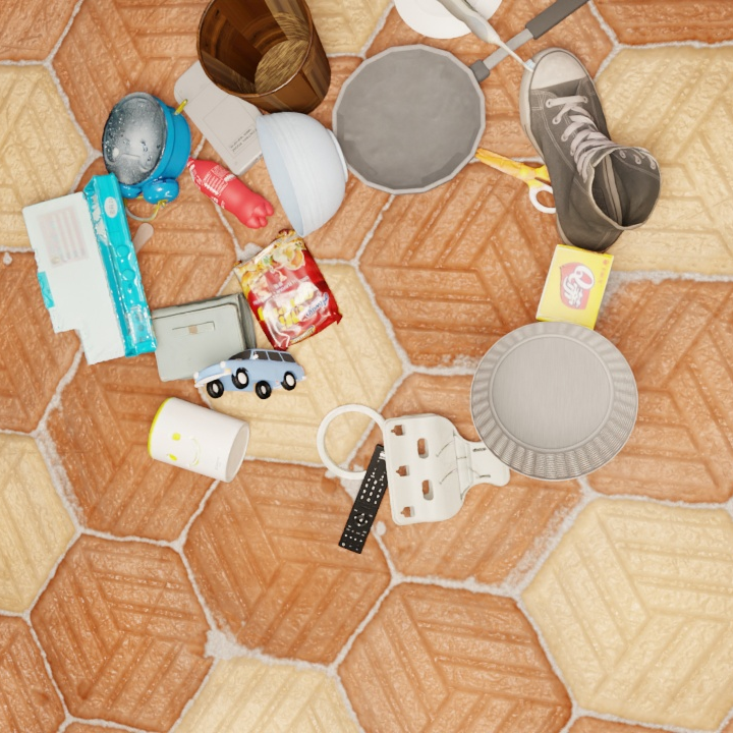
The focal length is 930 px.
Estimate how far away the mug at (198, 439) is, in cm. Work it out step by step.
Endpoints: (150, 425), (244, 456)
True size: about 12.5 cm
Size in pixels = sqrt((244 - 150)^2 + (456 - 425)^2) = 99 px
Distance from the camera = focal length * true size / size in pixels = 930 * 12.5 / 99 = 117.4 cm
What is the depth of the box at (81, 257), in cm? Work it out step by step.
Endpoints: (93, 176), (137, 355)
True size: about 23.8 cm
Size in pixels = sqrt((137 - 93)^2 + (355 - 176)^2) = 184 px
Distance from the camera = focal length * true size / size in pixels = 930 * 23.8 / 184 = 120.3 cm
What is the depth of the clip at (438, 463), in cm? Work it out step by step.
Endpoints: (387, 469), (509, 469)
True size: about 14.5 cm
Size in pixels = 509 - 387 = 122 px
Distance from the camera = focal length * true size / size in pixels = 930 * 14.5 / 122 = 110.5 cm
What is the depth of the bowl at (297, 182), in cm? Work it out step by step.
Endpoints: (270, 113), (313, 232)
True size: about 14.9 cm
Size in pixels = sqrt((313 - 270)^2 + (232 - 113)^2) = 127 px
Distance from the camera = focal length * true size / size in pixels = 930 * 14.9 / 127 = 109.1 cm
